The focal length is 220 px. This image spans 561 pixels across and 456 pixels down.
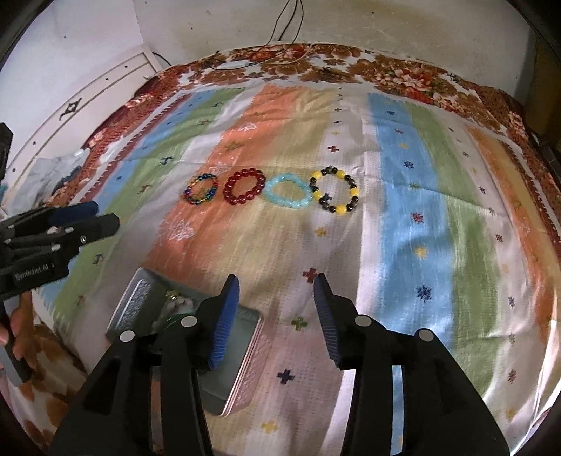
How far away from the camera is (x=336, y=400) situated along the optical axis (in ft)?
0.484

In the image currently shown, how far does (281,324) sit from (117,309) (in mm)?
170

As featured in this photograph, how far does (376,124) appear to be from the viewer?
0.401 metres

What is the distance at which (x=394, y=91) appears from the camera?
517 mm

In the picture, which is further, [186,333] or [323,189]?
[323,189]

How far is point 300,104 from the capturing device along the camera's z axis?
47.8 centimetres

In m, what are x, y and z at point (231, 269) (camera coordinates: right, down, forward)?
(-0.057, 0.047, 0.250)

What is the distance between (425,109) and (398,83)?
0.177 m

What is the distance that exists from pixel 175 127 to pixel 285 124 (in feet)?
1.002

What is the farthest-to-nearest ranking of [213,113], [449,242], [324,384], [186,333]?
[213,113] > [449,242] > [324,384] > [186,333]

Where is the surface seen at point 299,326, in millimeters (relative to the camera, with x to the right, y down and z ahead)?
(20, 97, 202)

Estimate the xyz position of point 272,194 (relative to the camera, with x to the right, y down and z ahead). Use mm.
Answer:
(-10, -52, 311)

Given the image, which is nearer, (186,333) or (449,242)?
(186,333)

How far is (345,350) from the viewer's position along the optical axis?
68 millimetres

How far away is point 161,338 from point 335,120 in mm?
480

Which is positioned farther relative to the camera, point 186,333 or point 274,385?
point 274,385

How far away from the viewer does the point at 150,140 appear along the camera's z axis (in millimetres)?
472

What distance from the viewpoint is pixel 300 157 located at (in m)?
0.349

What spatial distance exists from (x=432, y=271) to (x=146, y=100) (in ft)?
3.628

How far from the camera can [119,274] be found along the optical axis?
0.250 metres

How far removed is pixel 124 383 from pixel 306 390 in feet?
0.569

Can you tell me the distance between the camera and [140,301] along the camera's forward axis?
18.6 cm

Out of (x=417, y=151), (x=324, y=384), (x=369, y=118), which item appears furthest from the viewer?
(x=369, y=118)
